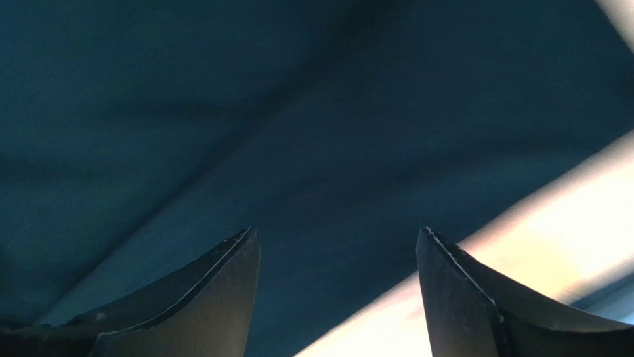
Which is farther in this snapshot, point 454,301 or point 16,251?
point 16,251

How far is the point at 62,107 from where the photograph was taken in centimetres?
25.9

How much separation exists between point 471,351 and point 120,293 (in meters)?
0.286

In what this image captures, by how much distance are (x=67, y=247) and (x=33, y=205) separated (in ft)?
0.116

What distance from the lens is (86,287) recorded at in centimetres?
31.0

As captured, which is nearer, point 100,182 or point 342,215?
point 342,215

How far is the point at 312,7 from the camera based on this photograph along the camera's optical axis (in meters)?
0.213

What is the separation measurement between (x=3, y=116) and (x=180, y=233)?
12.8 centimetres

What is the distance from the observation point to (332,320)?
28.4cm

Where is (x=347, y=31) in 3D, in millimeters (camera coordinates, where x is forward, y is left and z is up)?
(214, -16, 74)

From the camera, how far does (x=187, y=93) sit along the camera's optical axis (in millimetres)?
242

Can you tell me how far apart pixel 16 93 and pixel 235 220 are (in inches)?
5.90

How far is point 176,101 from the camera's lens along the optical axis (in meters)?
0.245

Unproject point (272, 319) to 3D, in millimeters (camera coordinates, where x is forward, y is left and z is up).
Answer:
(292, 30, -98)

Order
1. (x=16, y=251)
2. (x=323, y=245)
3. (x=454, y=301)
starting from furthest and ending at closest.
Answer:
1. (x=16, y=251)
2. (x=323, y=245)
3. (x=454, y=301)

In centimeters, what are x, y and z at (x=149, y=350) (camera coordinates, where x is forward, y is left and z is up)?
(6.6, 2.6, -2.7)

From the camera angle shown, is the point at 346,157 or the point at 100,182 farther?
the point at 100,182

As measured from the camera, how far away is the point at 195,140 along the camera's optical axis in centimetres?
25.2

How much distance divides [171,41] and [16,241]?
0.197 metres

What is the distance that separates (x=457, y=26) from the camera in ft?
0.671

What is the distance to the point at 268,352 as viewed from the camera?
1.000 feet

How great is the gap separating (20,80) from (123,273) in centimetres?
13.7

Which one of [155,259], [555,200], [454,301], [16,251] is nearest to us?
[454,301]
